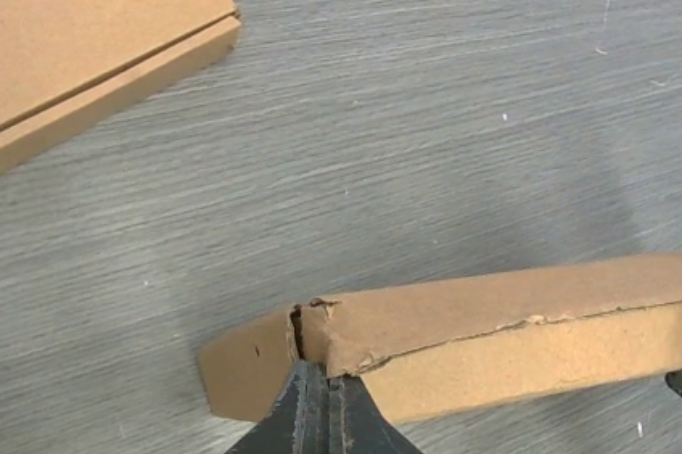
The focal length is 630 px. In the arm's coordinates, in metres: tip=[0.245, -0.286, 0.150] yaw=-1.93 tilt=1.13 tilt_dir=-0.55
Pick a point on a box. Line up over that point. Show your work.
Box: pixel (12, 31)
Where the gripper would land: (233, 407)
Offset right in the image ≈ -0.088 m
Offset up in the image ≈ 0.138 m
Image right, in the arm's axes = (cos(yaw), sin(yaw)) = (cos(-1.93), sin(-1.93)) = (-0.352, -0.936)
Image up, in the arm's axes = (-sin(yaw), cos(yaw)) = (0.936, -0.352)
Move = offset right × image right + offset up × image up = -0.088 × (-0.352, -0.936) + 0.138 × (0.936, -0.352) = (0.160, 0.034) m
Goal = tip + move = (0.245, -0.286) + (0.160, 0.034) = (0.405, -0.252) m
Length of the move = √(0.160² + 0.034²) = 0.164 m
Already lined up (within 0.02 m)? 0.164 ≥ 0.02, so no
